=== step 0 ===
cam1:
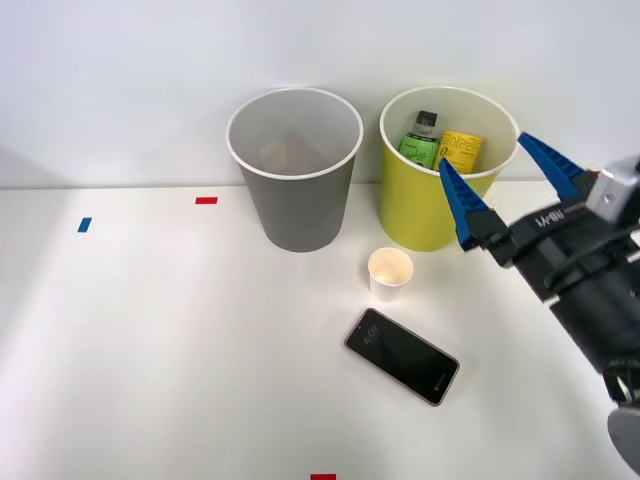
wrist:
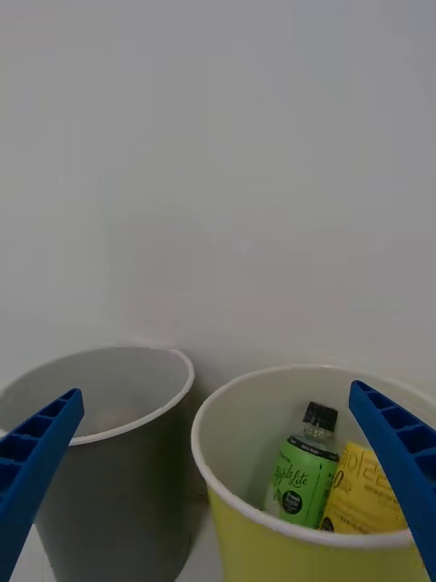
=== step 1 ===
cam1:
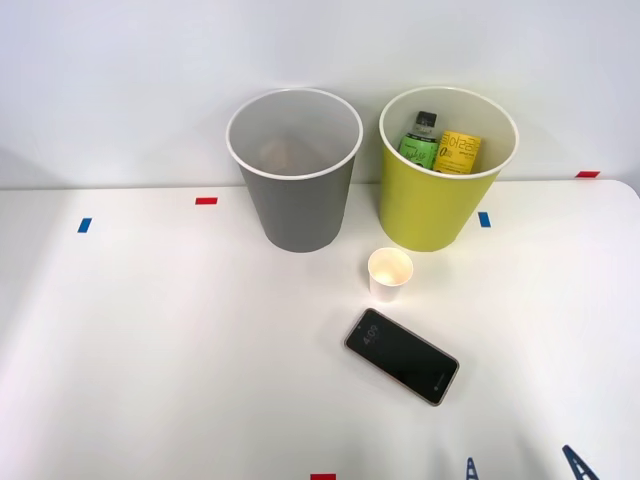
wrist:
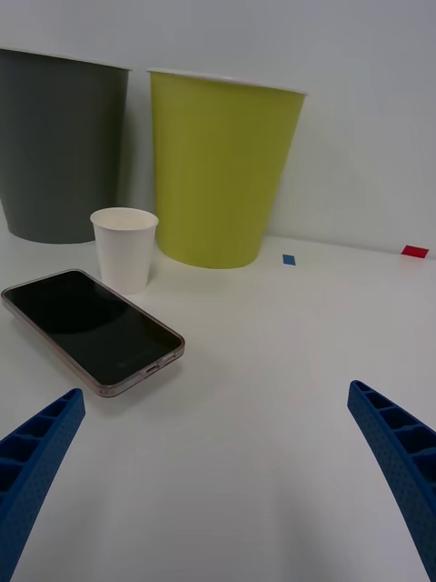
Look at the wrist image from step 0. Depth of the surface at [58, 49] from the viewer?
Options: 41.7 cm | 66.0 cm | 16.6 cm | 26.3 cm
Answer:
41.7 cm
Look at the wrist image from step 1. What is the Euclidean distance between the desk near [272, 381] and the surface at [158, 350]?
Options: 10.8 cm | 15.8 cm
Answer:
10.8 cm
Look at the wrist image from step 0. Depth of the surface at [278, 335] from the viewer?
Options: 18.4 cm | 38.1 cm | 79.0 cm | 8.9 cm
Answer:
38.1 cm
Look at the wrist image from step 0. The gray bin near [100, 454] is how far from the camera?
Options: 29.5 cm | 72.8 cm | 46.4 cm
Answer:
29.5 cm
